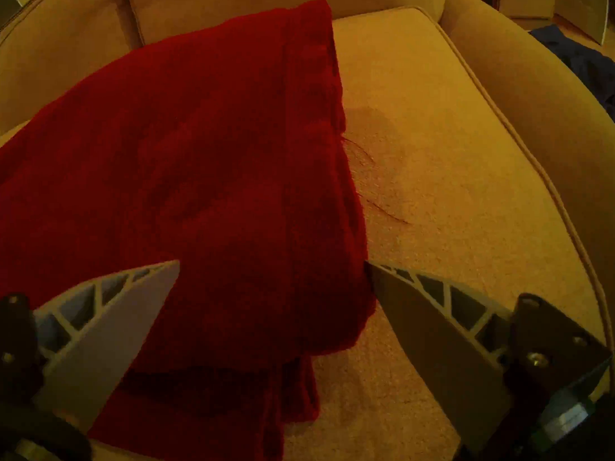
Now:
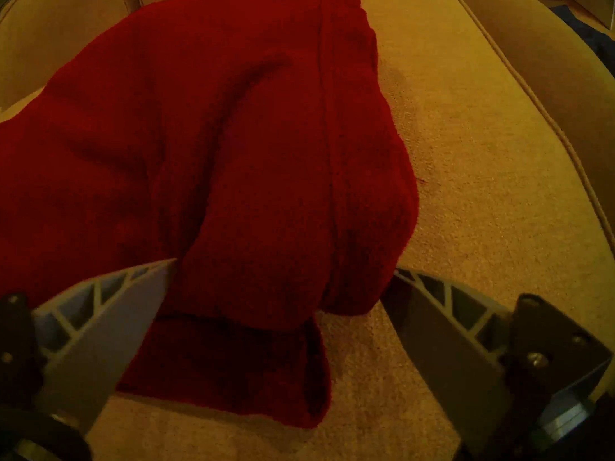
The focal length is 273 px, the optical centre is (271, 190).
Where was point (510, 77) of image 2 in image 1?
[492, 115]
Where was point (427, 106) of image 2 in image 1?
[411, 149]
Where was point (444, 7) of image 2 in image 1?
[429, 46]
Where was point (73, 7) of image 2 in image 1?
[73, 35]
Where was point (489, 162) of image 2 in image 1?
[468, 203]
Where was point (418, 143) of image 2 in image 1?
[401, 185]
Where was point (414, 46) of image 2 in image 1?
[400, 87]
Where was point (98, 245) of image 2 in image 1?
hidden
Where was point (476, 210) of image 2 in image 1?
[455, 250]
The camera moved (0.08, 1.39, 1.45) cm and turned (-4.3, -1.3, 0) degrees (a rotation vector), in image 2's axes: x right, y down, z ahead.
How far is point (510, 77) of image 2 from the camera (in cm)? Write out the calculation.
Match in image 1: (492, 115)
Lens distortion: too large to triangulate
Estimated depth ≈ 21.3 cm
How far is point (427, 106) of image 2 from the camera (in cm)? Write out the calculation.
Match in image 1: (411, 149)
Lens distortion: too large to triangulate
Estimated depth ≈ 19.8 cm
